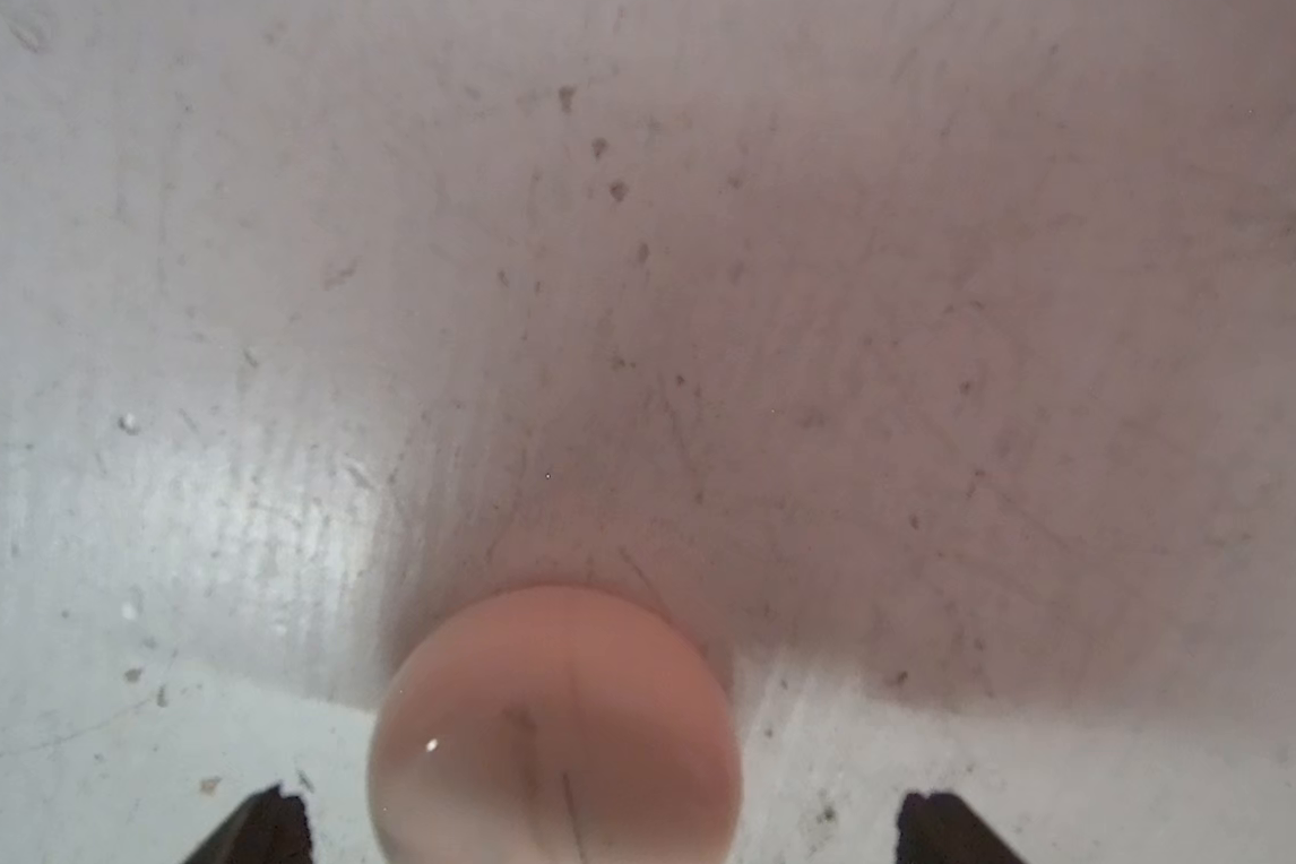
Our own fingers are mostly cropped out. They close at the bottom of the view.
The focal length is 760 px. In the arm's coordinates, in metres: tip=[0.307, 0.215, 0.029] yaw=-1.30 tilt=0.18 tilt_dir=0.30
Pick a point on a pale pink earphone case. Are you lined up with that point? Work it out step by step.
Pale pink earphone case: at (553, 775)
Spot straight below the gripper: (629, 841)
Error right in the image ~ -0.010 m
Error up in the image ~ 0.009 m
Image right, in the arm's axes = (cos(yaw), sin(yaw)) = (cos(-1.30), sin(-1.30)) = (0.267, -0.964)
Image up, in the arm's axes = (-sin(yaw), cos(yaw)) = (0.964, 0.267)
Move = error right * image right + error up * image up = -0.010 * (0.267, -0.964) + 0.009 * (0.964, 0.267) = (0.006, 0.012) m
Target = tip + move = (0.307, 0.215) + (0.006, 0.012) = (0.313, 0.227) m
Distance to move = sqrt(0.006**2 + 0.012**2) = 0.013 m
Lined up (within 0.02 m)? 0.013 < 0.02, so yes
